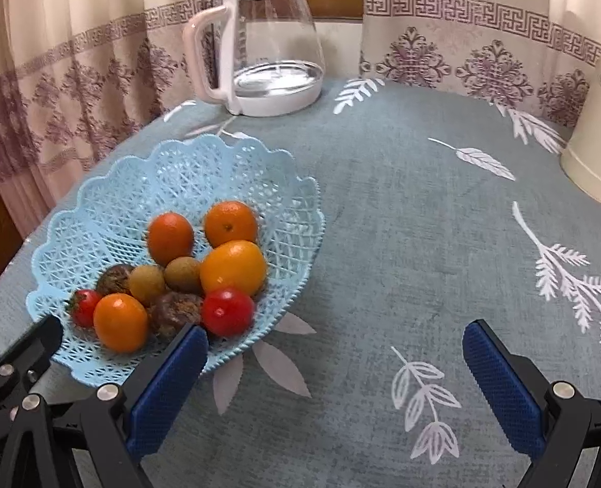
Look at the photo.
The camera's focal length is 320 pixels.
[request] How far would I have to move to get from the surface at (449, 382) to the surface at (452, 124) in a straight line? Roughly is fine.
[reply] roughly 339 millimeters
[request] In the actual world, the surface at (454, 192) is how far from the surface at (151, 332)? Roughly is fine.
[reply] roughly 274 millimeters
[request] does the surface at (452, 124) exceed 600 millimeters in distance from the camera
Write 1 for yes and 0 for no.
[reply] 0
